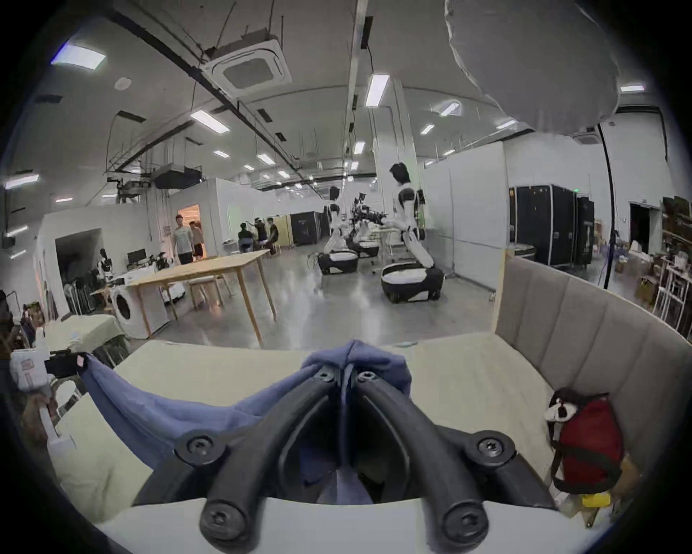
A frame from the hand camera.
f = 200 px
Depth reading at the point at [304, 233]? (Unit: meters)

7.51

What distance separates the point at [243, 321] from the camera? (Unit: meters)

2.24

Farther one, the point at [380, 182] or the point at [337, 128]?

point at [337, 128]

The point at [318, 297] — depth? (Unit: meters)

2.75

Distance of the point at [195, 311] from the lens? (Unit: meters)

2.59

